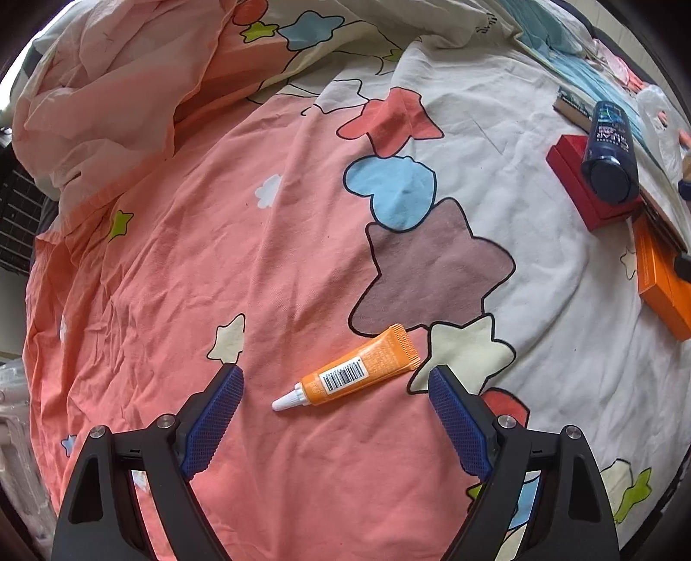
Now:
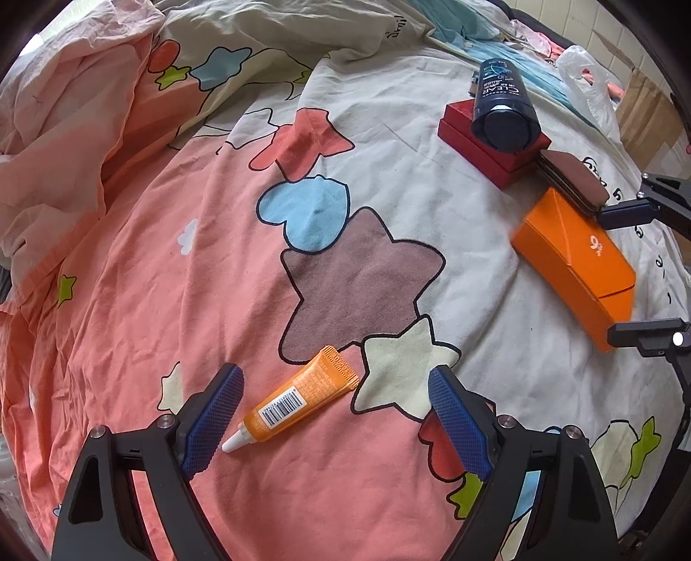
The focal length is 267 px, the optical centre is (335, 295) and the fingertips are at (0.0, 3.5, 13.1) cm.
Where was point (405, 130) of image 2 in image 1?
[492, 131]
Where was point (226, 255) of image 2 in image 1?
[308, 216]
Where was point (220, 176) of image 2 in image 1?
[307, 137]
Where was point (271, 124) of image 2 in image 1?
[361, 96]
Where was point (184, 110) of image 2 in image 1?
[268, 66]
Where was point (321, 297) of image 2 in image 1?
[398, 276]
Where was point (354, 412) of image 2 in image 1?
[408, 391]
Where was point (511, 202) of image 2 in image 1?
[580, 227]
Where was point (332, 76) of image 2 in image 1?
[424, 60]
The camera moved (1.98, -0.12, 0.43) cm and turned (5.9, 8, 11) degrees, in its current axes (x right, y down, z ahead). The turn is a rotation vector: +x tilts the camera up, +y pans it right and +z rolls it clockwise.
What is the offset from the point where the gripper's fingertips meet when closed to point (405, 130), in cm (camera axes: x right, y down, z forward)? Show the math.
In image 1: (492, 131)
Lens distortion: too large to triangulate
Depth by eye: about 17.6 cm
Right of the camera: about 5.5 cm
Down from the camera: about -13.0 cm
From the fingertips = (right, down, depth) - fingertips = (5.5, -13.0, 17.6) - (0.0, 3.5, 13.1) = (5.5, -16.5, 4.5) cm
Would closing now pinch that exact spot? no
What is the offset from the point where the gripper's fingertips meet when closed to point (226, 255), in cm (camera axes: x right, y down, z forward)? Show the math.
In image 1: (308, 216)
Lens distortion: too large to triangulate
Depth by eye: about 14.5 cm
Right of the camera: about -6.3 cm
Down from the camera: about -2.3 cm
From the fingertips = (right, down, depth) - fingertips = (-6.3, -2.3, 14.5) - (0.0, 3.5, 13.1) = (-6.3, -5.8, 1.4) cm
Would closing now pinch that exact spot? no
